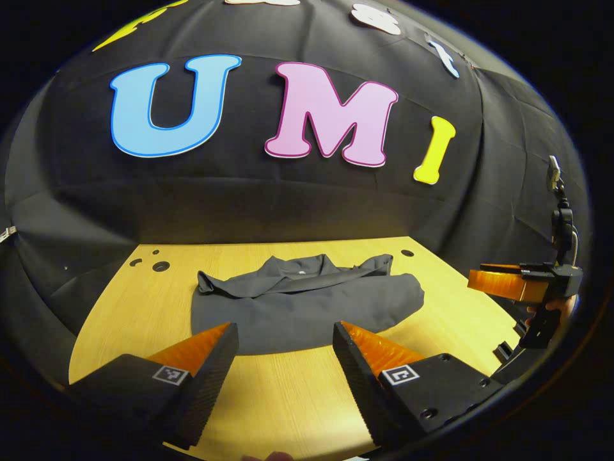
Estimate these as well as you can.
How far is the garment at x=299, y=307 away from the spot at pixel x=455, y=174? Roughly 86 cm in a straight line.
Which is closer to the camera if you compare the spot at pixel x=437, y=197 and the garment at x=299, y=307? The garment at x=299, y=307, I think.
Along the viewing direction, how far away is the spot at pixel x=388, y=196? 65 cm or so.
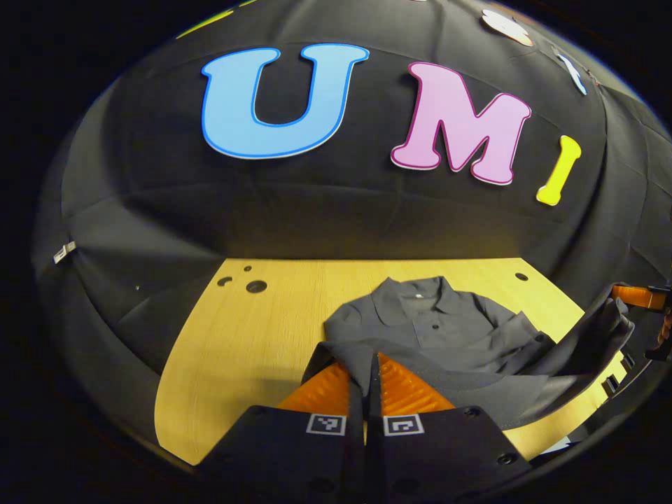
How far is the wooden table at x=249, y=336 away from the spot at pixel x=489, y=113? Roughly 76 cm in a straight line.
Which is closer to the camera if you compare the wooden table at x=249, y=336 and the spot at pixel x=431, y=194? The wooden table at x=249, y=336, I think.
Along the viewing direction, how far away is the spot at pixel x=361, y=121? 37 cm or so.
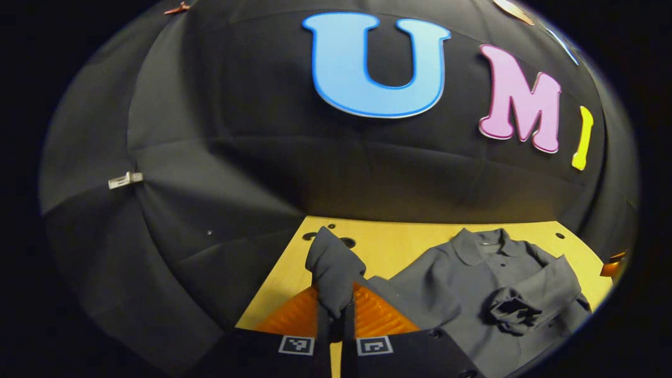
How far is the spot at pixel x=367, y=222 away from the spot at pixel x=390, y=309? Roughly 49 cm in a straight line.
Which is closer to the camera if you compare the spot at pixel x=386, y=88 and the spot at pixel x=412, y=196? The spot at pixel x=386, y=88, I think.
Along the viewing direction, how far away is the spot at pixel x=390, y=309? 9 cm or so.
